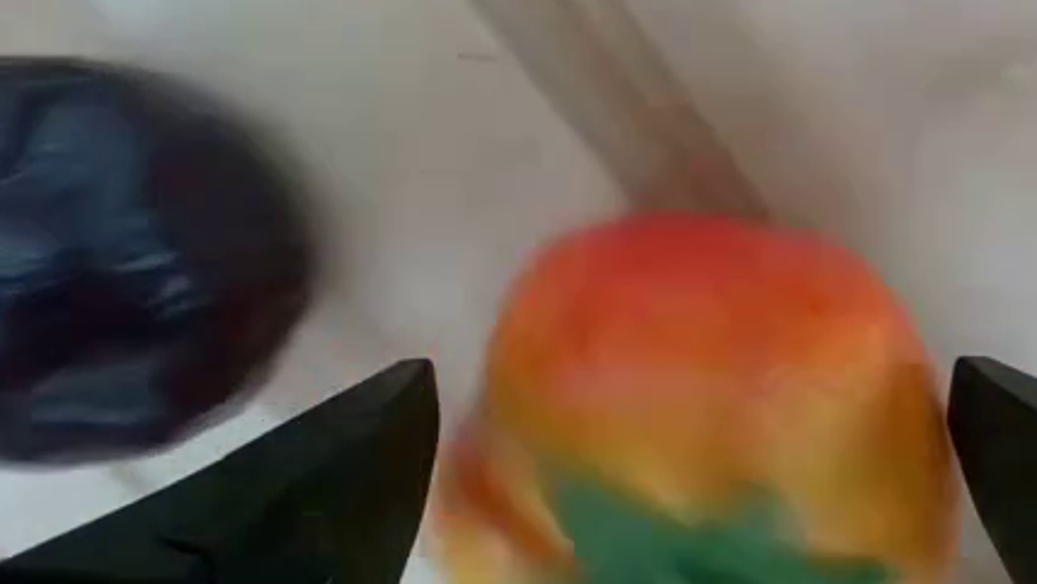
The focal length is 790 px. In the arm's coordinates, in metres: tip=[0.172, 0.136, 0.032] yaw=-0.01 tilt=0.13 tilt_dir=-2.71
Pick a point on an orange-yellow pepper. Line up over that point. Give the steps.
Orange-yellow pepper: pixel (701, 437)
Where the gripper would land: (697, 393)
Error right in the picture ~ 0.001 m
Error up in the picture ~ 0.000 m
Picture right, in the arm's axes = (cos(yaw), sin(yaw)) = (cos(-0.01), sin(-0.01)) = (1.000, -0.010)
Picture up, in the arm's axes = (-sin(yaw), cos(yaw)) = (0.010, 1.000)
Move = error right * picture right + error up * picture up = 0.001 * (1.000, -0.010) + 0.000 * (0.010, 1.000) = (0.001, 0.000) m
Target = tip + move = (0.172, 0.136) + (0.001, 0.000) = (0.173, 0.136) m
Distance to move = sqrt(0.001**2 + 0.000**2) = 0.001 m
Lined up to begin with (within 0.02 m)? 0.001 < 0.02, so yes
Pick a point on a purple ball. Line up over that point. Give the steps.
Purple ball: pixel (56, 245)
Where the gripper would land: (697, 393)
Error right in the picture ~ -0.079 m
Error up in the picture ~ 0.023 m
Picture right, in the arm's axes = (cos(yaw), sin(yaw)) = (cos(-0.01), sin(-0.01)) = (1.000, -0.010)
Picture up, in the arm's axes = (-sin(yaw), cos(yaw)) = (0.010, 1.000)
Move = error right * picture right + error up * picture up = -0.079 * (1.000, -0.010) + 0.023 * (0.010, 1.000) = (-0.079, 0.024) m
Target = tip + move = (0.172, 0.136) + (-0.079, 0.024) = (0.093, 0.160) m
Distance to move = sqrt((-0.079)**2 + 0.024**2) = 0.083 m
Lined up to begin with (within 0.02 m)? 0.083 >= 0.02, so no
